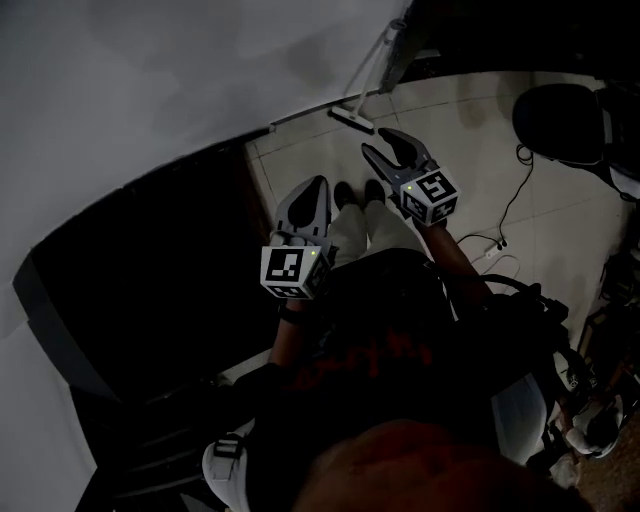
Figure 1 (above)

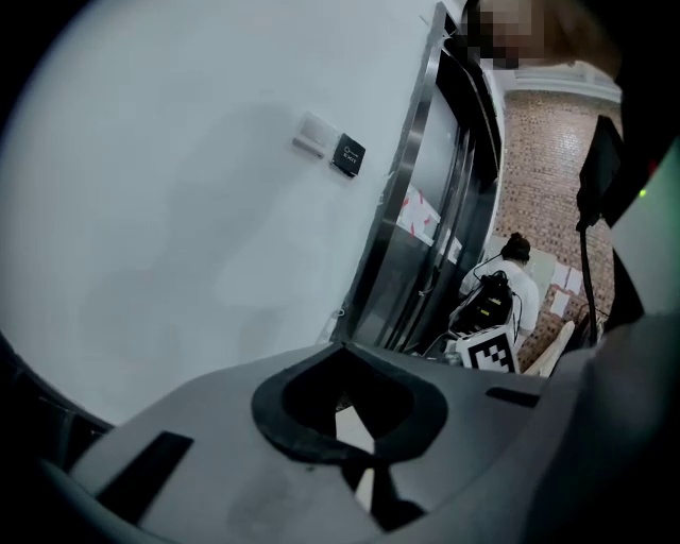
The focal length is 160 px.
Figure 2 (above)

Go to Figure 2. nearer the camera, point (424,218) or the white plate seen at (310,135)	white plate seen at (310,135)
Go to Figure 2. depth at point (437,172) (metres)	0.963
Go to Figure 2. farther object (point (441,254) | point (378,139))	point (441,254)
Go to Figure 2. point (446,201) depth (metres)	1.145
